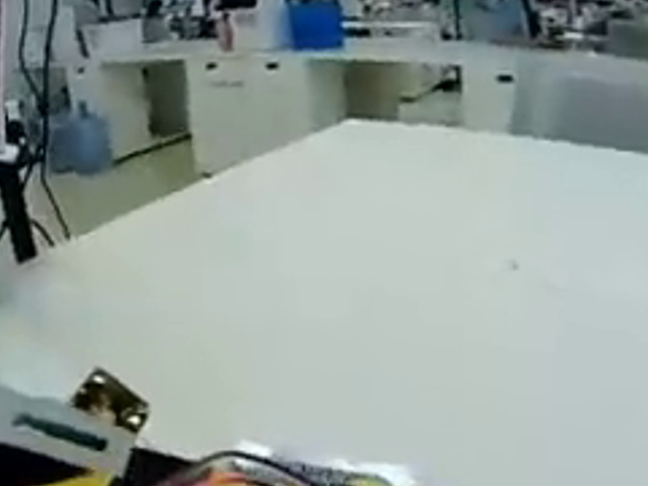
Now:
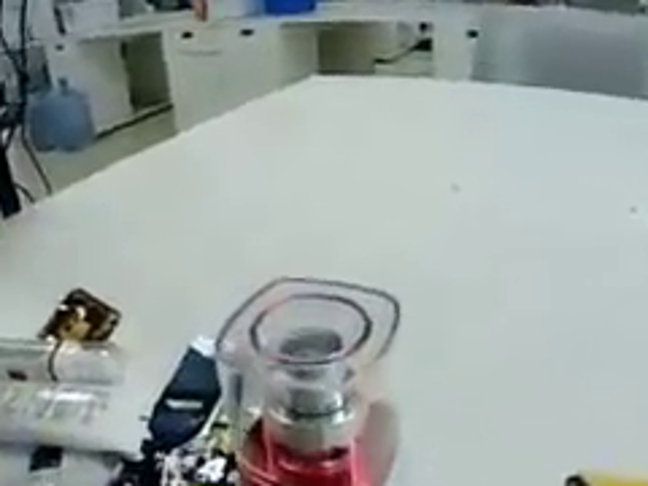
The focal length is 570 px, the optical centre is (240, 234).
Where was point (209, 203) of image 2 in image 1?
[241, 266]
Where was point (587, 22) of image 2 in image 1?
[625, 75]
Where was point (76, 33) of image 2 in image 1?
[99, 56]
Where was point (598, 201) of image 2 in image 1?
out of view
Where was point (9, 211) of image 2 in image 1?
[24, 256]
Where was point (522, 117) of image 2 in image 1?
[566, 179]
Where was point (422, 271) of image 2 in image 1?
[478, 364]
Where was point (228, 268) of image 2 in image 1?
[265, 349]
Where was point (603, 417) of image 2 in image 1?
out of view
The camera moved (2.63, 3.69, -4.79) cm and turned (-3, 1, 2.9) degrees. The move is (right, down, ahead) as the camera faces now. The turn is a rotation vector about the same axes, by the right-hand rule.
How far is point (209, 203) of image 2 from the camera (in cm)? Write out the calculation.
Same point in image 1: (241, 266)
Lens distortion: small
Without the rotation = (241, 266) rotated by (3, -1, -2.9) degrees = (232, 236)
Disparity in y = 236 - 203 = 33 px
Pixels from centre = 236 - 234 = 2 px
Depth = (focal length * move down - pixels from centre * move ahead) / disparity = (570 * 3.69 - 2 * (-4.79)) / 33 = (2103.3 - (-9.58)) / 33 = 2112.88 / 33 = 64.0 cm
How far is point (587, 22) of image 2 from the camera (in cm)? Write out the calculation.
Same point in image 1: (625, 75)
Lens distortion: too large to triangulate
Estimated depth ≈ 104.2 cm
